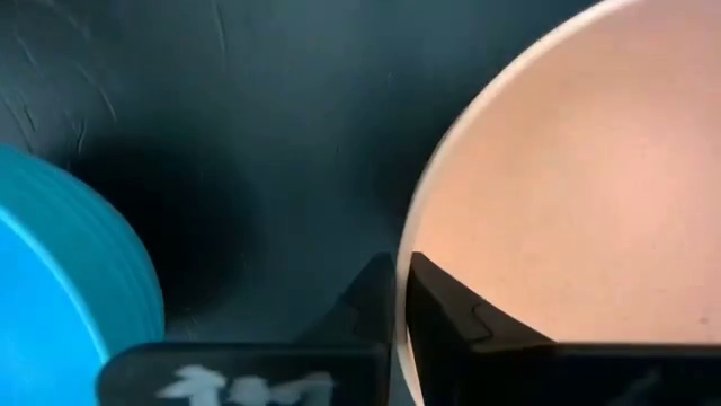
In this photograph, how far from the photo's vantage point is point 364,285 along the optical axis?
0.264ft

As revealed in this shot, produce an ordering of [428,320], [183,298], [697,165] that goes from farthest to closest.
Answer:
[183,298] > [697,165] > [428,320]

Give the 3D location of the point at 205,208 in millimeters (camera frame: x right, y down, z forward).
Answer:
(-70, 1, 162)

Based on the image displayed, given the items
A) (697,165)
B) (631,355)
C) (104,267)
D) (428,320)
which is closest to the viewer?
(631,355)

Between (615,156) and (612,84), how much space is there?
0.095 ft

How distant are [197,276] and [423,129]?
0.123m

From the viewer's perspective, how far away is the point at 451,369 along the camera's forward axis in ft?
0.211

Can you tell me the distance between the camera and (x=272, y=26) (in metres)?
0.144

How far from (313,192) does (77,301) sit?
9.0 centimetres

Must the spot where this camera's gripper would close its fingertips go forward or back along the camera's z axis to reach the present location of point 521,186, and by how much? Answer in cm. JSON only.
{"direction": "forward", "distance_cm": 2.2}

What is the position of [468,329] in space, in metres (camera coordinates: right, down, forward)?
(0.018, 0.021, 0.062)

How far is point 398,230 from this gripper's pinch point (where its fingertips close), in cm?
5.4

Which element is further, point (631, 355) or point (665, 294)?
point (665, 294)

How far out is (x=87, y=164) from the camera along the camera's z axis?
0.521ft

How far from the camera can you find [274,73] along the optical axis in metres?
0.149

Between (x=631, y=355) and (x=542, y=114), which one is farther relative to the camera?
(x=542, y=114)

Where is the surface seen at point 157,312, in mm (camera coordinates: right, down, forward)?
(-72, 38, 127)

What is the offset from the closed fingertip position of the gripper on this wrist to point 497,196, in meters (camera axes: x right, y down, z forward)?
(0.038, -0.021, 0.021)

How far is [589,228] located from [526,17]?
0.086 m

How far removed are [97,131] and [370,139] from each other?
0.118m

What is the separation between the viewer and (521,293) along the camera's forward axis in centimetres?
13.9

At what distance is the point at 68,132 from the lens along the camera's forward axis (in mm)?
156

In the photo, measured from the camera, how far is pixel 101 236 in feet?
0.370

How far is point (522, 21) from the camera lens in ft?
0.466

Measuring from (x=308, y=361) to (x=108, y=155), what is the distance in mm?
166

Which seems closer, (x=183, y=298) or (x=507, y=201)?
(x=507, y=201)

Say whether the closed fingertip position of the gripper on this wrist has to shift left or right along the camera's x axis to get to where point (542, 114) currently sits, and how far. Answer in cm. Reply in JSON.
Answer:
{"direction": "right", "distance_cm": 4.9}
